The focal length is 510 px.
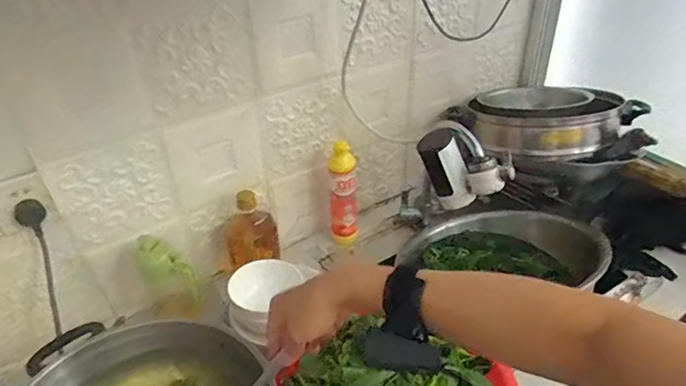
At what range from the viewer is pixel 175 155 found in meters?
0.881

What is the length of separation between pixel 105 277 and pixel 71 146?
0.269 meters

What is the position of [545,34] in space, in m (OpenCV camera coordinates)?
(0.519, -0.405, 1.304)

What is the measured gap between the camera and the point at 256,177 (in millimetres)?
1000

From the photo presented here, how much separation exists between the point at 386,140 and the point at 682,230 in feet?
2.255

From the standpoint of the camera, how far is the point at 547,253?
1114mm

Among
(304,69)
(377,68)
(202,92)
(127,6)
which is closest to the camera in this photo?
(127,6)

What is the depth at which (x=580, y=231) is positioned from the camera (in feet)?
3.365

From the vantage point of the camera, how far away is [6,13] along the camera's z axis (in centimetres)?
63.9

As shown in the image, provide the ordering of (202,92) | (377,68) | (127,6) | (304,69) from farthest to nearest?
(377,68)
(304,69)
(202,92)
(127,6)

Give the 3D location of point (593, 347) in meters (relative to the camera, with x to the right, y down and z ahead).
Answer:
(0.188, 0.116, 0.383)

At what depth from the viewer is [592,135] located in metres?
1.105

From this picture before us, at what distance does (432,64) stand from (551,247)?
1.606 feet

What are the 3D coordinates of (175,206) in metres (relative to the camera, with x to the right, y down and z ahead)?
(-0.308, 0.025, 0.937)

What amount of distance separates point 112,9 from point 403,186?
2.644 feet

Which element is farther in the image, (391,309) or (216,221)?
(391,309)

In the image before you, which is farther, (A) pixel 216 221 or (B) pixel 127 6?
(A) pixel 216 221

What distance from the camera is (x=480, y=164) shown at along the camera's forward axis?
906 millimetres

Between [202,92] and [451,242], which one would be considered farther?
[451,242]

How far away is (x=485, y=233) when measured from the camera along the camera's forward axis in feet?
4.051

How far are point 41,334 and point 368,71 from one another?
2.607 ft

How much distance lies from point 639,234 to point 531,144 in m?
0.349

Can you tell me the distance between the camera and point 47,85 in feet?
2.344
